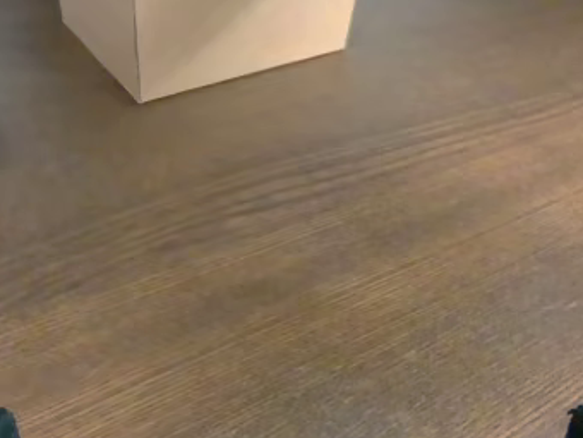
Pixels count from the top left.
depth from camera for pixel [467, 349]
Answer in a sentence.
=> Pixel [467, 349] appears at a camera distance of 27.7 cm.
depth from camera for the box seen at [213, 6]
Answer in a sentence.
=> The box seen at [213, 6] appears at a camera distance of 37.0 cm.
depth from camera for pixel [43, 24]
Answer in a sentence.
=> Pixel [43, 24] appears at a camera distance of 44.8 cm.
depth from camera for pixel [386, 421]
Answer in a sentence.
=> Pixel [386, 421] appears at a camera distance of 24.4 cm.
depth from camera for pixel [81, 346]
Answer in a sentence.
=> Pixel [81, 346] appears at a camera distance of 25.1 cm.
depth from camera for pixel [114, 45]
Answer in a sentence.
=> Pixel [114, 45] appears at a camera distance of 38.4 cm.
